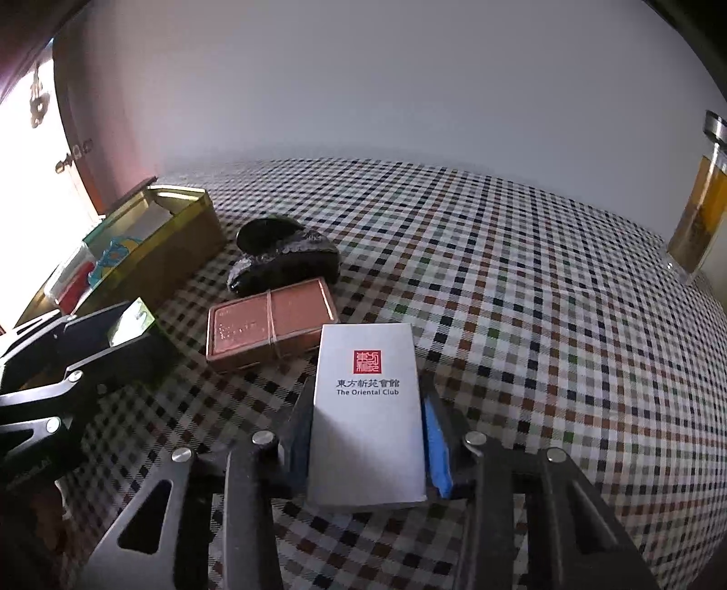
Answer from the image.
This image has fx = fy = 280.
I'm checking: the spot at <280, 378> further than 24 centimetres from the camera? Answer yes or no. No
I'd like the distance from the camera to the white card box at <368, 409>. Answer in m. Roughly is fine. 0.09 metres
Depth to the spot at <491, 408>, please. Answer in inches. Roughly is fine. 5 inches
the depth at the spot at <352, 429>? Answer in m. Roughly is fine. 0.09 metres
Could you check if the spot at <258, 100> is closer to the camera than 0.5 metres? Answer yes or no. Yes
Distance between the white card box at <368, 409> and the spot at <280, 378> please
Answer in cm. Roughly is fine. 6 centimetres
